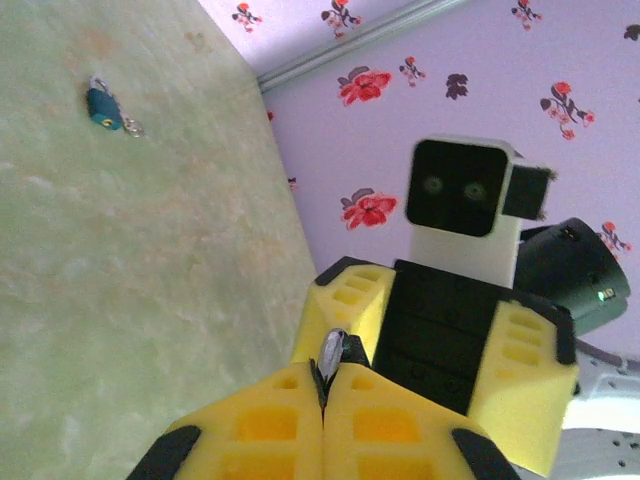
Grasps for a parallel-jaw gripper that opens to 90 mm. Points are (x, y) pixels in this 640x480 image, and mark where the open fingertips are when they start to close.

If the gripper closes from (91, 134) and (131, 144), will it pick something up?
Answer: No

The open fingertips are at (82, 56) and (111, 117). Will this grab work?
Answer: No

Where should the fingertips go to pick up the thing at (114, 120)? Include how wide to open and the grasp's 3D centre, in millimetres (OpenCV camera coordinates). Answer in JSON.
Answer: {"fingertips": [[97, 85], [106, 136]], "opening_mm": 48, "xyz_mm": [-174, -103, 310]}

